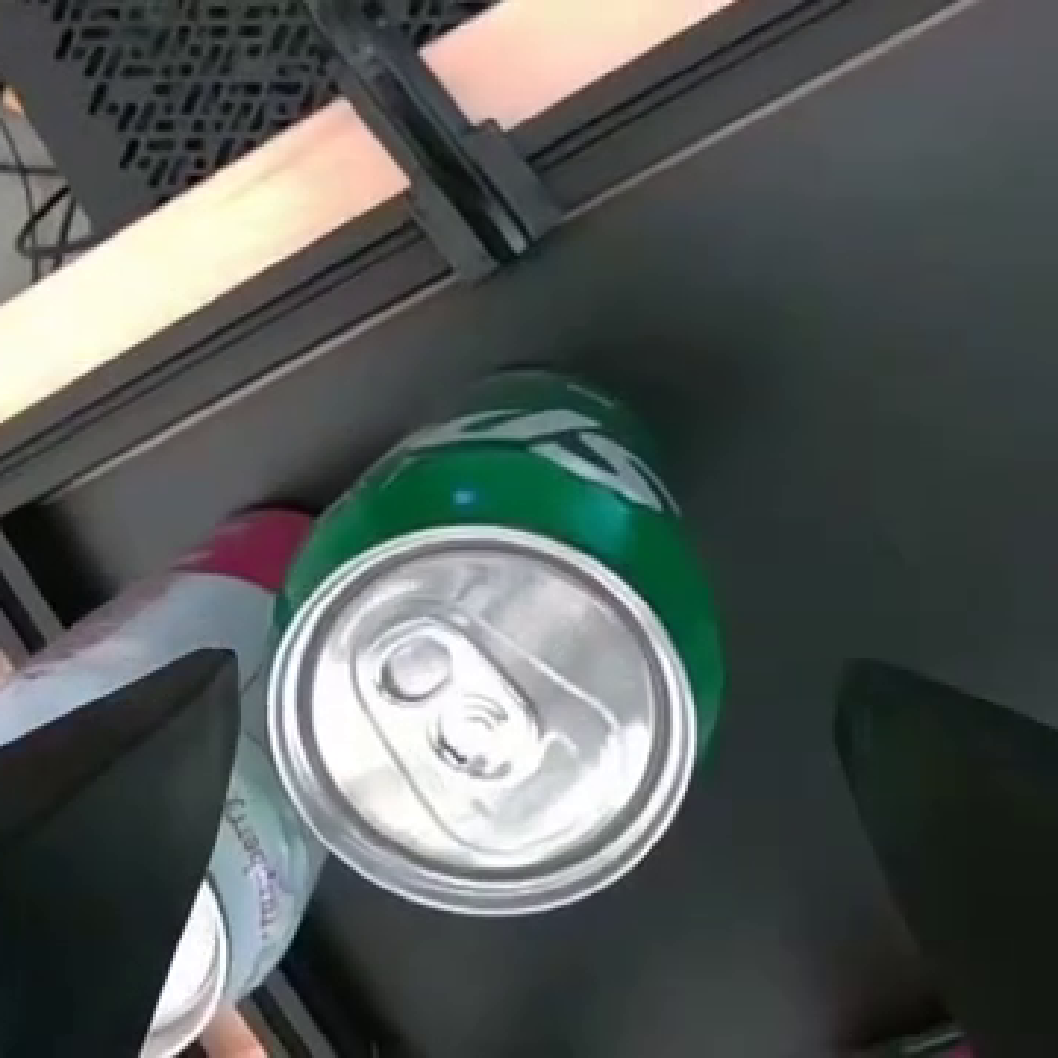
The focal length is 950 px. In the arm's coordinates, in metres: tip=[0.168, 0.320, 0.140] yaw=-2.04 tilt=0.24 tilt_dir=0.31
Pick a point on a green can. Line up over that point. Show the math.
Green can: pixel (486, 706)
Where the gripper would land: (552, 682)
Gap right in the image ≈ -0.008 m
Gap up in the image ≈ -0.004 m
Image right, in the arm's axes = (cos(yaw), sin(yaw)) = (cos(-2.04), sin(-2.04)) = (-0.452, -0.892)
Image up, in the arm's axes = (-sin(yaw), cos(yaw)) = (0.892, -0.452)
Move = gap right * image right + gap up * image up = -0.008 * (-0.452, -0.892) + (-0.004) * (0.892, -0.452) = (0.000, 0.009) m
Target = tip + move = (0.168, 0.320) + (0.000, 0.009) = (0.168, 0.329) m
Length of the move = sqrt(0.000^2 + 0.009^2) = 0.009 m
Lined up before the move (within 0.02 m)? 0.009 < 0.02, so yes
